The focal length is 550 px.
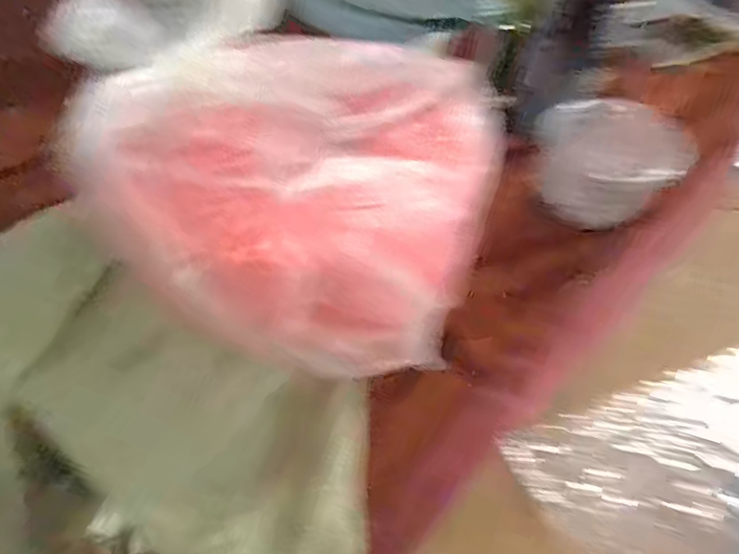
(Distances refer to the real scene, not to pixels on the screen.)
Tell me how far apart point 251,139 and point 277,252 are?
0.07 meters

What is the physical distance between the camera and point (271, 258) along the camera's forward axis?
34.0cm

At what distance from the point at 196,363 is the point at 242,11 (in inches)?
10.52

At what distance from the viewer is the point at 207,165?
0.32m

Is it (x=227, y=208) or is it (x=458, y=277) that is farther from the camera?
(x=458, y=277)

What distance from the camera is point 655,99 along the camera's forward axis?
0.67 meters

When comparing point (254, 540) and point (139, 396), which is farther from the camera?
point (139, 396)

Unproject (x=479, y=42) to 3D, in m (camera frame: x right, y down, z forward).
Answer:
(0.115, -0.249, 0.586)

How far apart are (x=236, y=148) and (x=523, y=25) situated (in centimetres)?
39.8

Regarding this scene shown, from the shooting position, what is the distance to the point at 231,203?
332mm

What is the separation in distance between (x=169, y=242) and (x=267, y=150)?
0.282 feet

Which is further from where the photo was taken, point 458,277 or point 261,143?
point 458,277

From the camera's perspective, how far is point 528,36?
583 mm

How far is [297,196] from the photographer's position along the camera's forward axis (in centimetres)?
33.1

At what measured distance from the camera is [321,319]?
35.0 cm

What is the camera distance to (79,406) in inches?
15.89

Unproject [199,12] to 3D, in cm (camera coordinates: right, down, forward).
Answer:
(-11.9, -18.4, 37.6)

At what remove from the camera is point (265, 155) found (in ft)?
1.08

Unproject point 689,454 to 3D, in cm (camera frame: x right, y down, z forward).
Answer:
(23.7, 13.2, 41.5)

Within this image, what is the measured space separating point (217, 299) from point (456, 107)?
226mm

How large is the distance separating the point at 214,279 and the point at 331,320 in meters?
0.08
